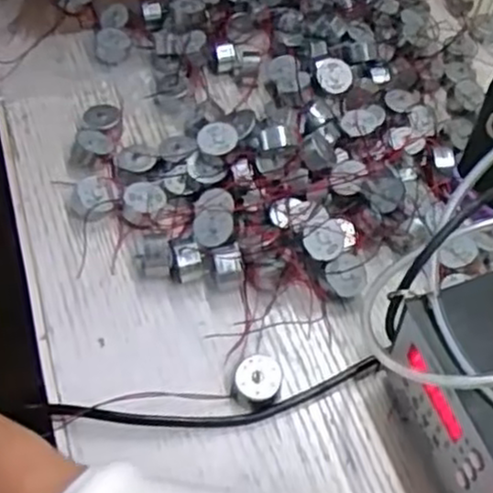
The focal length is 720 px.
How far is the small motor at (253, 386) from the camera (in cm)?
35.3
